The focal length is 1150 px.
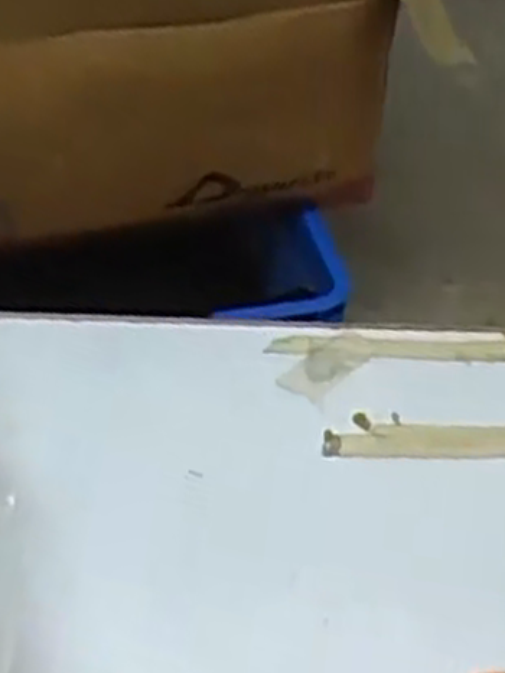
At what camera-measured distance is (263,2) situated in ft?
3.643

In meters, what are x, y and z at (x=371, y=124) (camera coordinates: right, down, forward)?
(0.119, -0.212, 1.156)

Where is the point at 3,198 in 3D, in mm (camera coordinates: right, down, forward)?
(-237, -132, 1092)

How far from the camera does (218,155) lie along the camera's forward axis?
1094 millimetres

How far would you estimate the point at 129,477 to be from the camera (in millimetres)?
361

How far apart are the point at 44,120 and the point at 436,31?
1.200 ft

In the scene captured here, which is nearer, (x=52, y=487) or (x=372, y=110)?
(x=52, y=487)

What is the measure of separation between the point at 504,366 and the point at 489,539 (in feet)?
0.241

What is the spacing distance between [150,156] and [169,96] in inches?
3.12

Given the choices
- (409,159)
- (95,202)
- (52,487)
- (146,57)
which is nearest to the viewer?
(52,487)

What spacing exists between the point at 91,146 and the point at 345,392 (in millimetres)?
711

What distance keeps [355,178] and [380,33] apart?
0.181 metres

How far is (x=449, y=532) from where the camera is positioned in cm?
36.4

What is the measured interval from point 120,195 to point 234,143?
0.124m

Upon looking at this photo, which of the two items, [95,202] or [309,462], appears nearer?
[309,462]

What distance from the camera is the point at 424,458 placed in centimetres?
37.8

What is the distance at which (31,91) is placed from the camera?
39.33 inches

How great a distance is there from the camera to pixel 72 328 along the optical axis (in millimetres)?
407

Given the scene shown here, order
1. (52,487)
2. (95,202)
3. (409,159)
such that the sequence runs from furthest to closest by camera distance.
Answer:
(409,159) > (95,202) > (52,487)

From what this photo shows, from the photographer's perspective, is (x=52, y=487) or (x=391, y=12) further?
(x=391, y=12)

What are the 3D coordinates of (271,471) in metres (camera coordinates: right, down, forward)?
(0.006, 0.044, 0.373)

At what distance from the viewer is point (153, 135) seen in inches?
41.63

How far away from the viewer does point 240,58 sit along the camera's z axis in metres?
1.008
